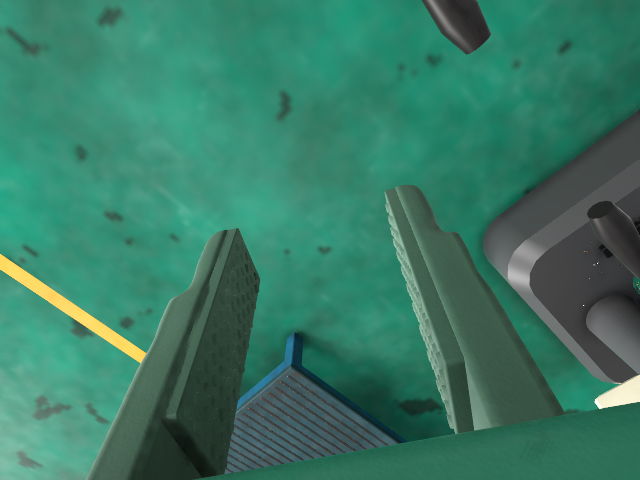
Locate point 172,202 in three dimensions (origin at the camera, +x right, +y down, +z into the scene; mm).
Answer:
(-409, -104, 1167)

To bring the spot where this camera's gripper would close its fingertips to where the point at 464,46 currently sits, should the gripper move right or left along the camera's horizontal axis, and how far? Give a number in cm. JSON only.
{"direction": "right", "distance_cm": 7.9}

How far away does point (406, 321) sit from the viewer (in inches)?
52.72

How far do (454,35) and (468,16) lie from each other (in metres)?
0.01

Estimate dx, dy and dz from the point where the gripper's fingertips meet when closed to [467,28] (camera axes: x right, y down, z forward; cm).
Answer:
(7.8, -10.5, 7.6)

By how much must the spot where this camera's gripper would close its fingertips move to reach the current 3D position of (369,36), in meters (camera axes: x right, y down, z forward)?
(0.116, -0.467, 0.833)

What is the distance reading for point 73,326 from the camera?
1.36 meters

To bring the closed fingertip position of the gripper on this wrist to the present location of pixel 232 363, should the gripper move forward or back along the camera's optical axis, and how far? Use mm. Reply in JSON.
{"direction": "back", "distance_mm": 43}

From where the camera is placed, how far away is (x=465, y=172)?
1.12 m

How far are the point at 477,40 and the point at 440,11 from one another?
2.5 centimetres

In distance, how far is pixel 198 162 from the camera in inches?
43.94

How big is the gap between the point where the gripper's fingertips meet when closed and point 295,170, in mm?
996

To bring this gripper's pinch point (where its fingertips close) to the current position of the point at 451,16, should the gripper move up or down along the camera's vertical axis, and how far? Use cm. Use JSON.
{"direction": "up", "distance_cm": 11.1}

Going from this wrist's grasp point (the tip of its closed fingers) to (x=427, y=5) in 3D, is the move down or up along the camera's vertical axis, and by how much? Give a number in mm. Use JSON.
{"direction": "up", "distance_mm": 119}

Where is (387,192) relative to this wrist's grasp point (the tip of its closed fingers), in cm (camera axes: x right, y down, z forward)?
(2.1, -0.8, -2.0)

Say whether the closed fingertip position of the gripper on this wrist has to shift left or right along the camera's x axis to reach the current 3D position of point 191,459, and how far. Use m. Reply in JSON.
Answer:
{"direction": "left", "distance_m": 0.024}

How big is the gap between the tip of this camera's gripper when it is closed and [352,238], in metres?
1.07

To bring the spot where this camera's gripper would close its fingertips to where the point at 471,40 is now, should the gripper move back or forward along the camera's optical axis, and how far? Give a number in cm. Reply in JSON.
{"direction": "forward", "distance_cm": 8.0}

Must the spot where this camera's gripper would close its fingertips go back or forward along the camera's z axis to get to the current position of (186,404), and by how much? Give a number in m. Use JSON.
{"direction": "back", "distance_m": 0.067}

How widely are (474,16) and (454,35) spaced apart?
0.01 metres
